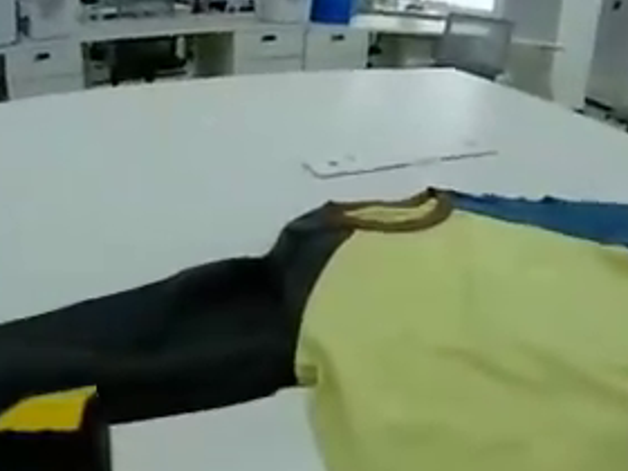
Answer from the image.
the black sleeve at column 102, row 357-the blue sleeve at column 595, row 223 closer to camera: black sleeve
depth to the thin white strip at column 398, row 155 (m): 0.623
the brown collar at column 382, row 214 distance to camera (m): 0.459
